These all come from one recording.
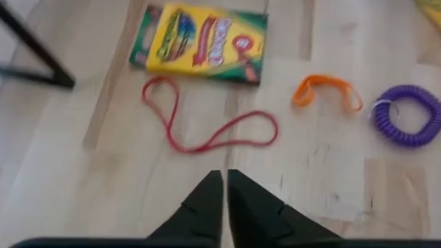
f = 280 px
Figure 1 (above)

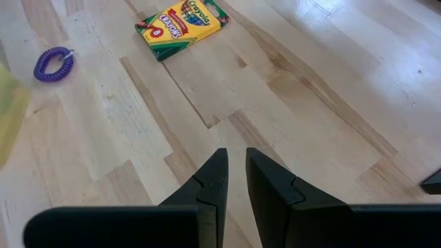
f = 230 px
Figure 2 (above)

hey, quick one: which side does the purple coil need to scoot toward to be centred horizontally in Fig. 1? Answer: Left
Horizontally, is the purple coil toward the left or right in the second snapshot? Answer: Left
